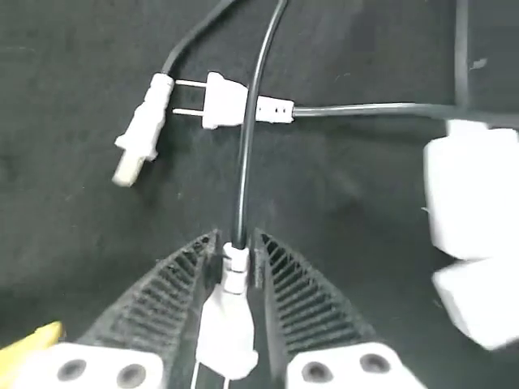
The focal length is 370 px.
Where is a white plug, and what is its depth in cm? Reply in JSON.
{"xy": [138, 142], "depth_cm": 17.1}
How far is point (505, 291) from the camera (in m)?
0.144
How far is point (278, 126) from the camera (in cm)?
17.1
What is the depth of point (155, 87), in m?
0.171
